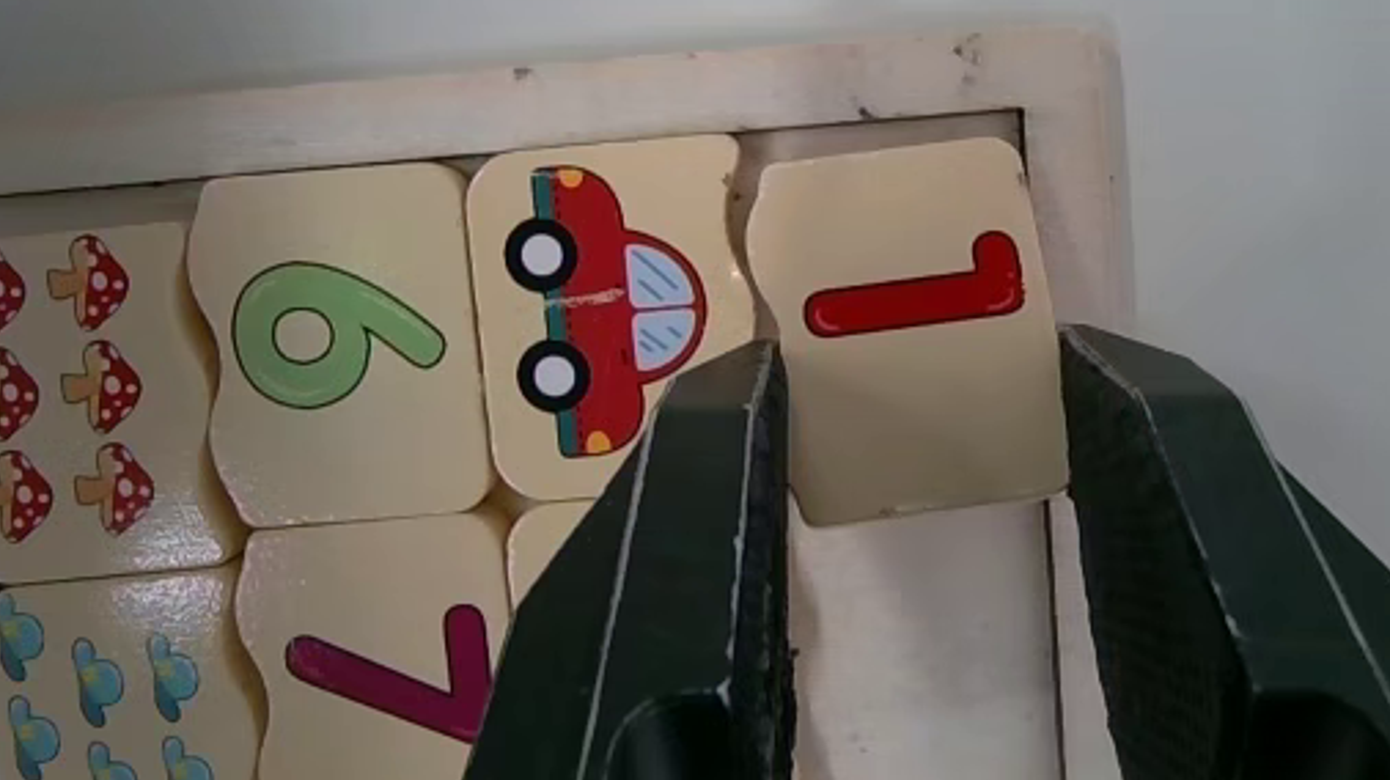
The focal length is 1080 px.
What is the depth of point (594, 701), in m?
0.06
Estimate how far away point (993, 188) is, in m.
0.10
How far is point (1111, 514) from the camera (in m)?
0.09
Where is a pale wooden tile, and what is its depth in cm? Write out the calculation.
Position in the image: (328, 273)
Endpoints: (320, 170), (356, 520)
Span in the image = √((356 − 320)² + (520 − 170)²) = 352 px
True span ≈ 3.6 cm
Depth = focal length × true span ÷ span in the image = 1080 × 3.6 ÷ 352 = 11.0 cm
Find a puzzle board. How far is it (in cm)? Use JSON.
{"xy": [1037, 89], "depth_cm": 11.2}
